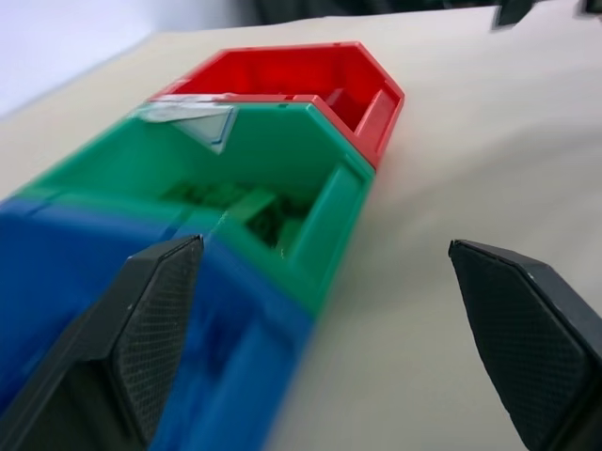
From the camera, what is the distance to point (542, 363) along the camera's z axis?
65mm

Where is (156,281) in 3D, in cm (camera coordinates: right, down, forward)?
(-2.7, 1.0, 7.0)

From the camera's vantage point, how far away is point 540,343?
65 mm

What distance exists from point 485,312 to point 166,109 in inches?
10.09

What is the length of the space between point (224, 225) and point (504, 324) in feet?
0.355

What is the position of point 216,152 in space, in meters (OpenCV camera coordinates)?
(-0.063, -0.056, 0.278)

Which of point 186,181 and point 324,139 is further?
point 186,181

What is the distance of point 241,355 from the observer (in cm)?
14.4

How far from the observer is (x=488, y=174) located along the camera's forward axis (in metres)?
0.280

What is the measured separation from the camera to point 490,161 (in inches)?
11.52

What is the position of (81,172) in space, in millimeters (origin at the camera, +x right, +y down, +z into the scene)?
(-139, -35, 234)

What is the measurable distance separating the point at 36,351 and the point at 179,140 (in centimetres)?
16.5

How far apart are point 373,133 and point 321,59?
104mm

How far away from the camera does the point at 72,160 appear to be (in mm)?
232

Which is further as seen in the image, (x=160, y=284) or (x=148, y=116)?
(x=148, y=116)

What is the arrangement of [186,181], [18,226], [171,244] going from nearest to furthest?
[171,244], [18,226], [186,181]

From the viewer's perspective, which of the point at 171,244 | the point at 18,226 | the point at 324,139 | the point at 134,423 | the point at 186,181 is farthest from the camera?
the point at 186,181

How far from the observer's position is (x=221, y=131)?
0.264m

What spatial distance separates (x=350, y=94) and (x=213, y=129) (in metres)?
0.139

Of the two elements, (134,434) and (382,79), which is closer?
(134,434)

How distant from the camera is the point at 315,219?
201 mm

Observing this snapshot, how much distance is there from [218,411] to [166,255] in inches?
3.09

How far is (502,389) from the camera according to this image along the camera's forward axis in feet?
0.250
